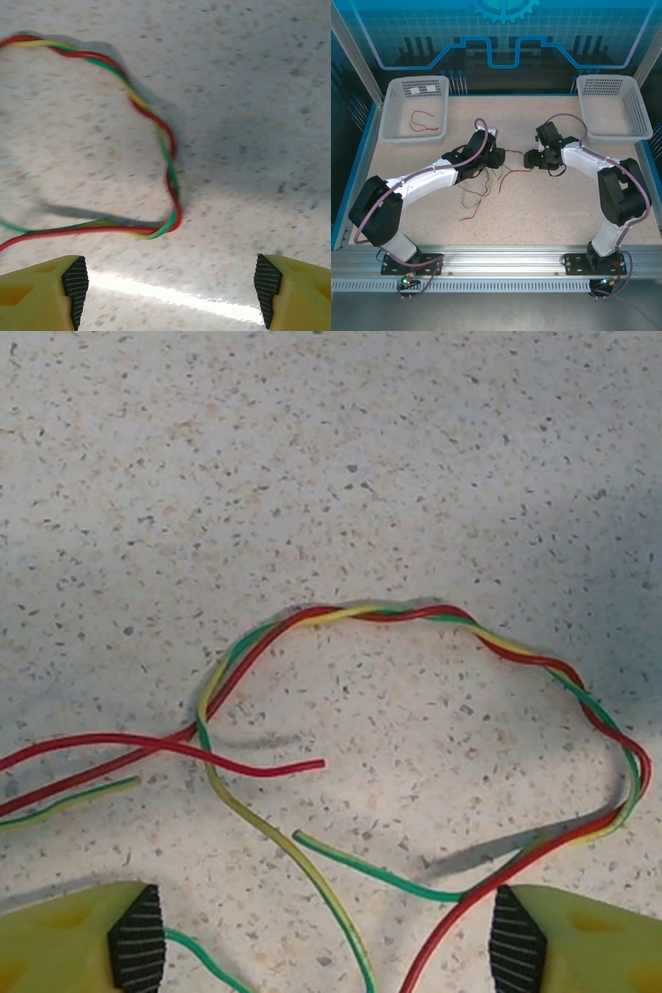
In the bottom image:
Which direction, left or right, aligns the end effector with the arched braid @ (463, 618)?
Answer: right
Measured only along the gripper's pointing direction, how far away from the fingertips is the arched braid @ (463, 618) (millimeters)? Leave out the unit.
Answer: 172
